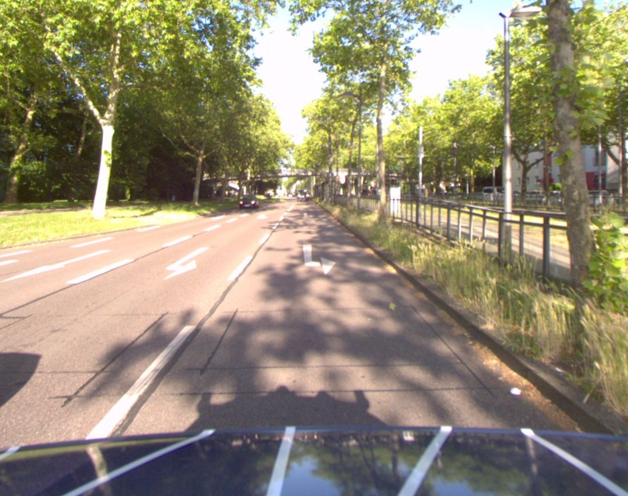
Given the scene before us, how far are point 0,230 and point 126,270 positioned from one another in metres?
9.02

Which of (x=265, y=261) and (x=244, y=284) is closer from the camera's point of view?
(x=244, y=284)

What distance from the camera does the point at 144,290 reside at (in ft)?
27.4

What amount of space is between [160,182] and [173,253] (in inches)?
1706

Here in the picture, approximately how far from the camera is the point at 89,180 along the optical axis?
37481mm

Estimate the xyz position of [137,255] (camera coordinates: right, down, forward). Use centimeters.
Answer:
(-514, 19, 1303)

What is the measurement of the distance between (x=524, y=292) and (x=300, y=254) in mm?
7209

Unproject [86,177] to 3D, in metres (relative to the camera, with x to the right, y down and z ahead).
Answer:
(-19.08, -5.87, 36.72)

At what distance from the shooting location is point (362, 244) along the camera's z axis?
13.7m

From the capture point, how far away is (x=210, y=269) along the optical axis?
1046 cm

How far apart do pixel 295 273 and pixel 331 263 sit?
1.34m

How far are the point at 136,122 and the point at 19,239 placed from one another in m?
36.0

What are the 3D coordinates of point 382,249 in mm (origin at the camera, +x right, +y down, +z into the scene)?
(1604, -8, 11534)

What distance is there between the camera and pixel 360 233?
1537cm

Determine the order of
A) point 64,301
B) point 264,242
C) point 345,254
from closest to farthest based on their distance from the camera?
point 64,301 → point 345,254 → point 264,242

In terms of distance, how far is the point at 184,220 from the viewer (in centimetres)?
2833

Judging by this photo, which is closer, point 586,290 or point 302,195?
point 586,290

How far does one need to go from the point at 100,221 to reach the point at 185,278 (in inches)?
557

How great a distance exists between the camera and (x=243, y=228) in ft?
71.6

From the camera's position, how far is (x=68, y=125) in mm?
37713

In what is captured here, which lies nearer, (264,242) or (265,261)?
(265,261)

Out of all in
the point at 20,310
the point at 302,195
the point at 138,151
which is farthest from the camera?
the point at 302,195

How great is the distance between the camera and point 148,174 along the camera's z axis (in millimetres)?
51485
